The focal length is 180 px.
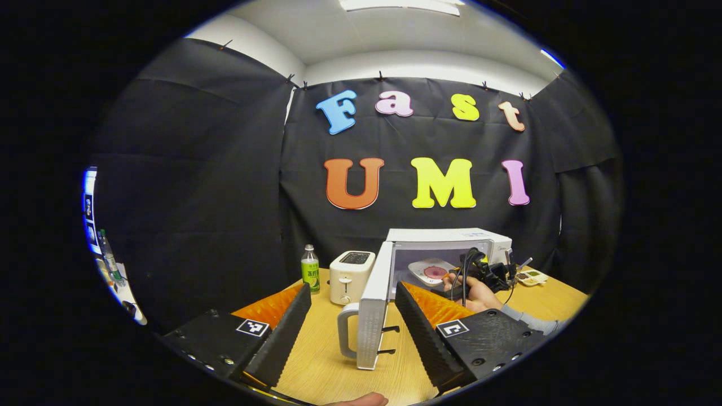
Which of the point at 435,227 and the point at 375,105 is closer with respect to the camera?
the point at 435,227

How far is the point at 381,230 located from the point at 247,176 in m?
0.734

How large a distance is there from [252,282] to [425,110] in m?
1.444

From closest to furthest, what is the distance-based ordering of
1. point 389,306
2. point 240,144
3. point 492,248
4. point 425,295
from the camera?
point 425,295
point 492,248
point 389,306
point 240,144

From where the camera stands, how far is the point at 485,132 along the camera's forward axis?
801mm

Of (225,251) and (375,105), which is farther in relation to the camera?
(375,105)

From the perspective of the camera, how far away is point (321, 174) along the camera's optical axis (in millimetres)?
941

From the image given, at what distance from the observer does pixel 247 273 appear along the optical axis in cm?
70.8

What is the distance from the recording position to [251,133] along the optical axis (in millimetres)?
751

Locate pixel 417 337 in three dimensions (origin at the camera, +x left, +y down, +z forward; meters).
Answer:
(-0.036, 0.094, 0.080)

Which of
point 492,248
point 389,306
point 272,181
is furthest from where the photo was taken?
point 272,181

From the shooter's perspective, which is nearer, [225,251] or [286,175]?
[225,251]

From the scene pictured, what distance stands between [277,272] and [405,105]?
132.6 centimetres

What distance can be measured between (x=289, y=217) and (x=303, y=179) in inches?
9.92

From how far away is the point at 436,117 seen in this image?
0.865 metres

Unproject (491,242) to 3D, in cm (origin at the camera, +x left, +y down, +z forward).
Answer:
(-39.3, 12.4, 42.6)

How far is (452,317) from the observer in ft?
0.262

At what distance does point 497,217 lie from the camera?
0.748 metres

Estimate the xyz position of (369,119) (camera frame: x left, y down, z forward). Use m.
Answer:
(-0.055, -0.567, 0.926)

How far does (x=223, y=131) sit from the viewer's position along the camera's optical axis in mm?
599

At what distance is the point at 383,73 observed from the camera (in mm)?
930

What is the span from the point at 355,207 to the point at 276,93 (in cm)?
96.9

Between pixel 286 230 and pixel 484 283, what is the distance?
0.949 m
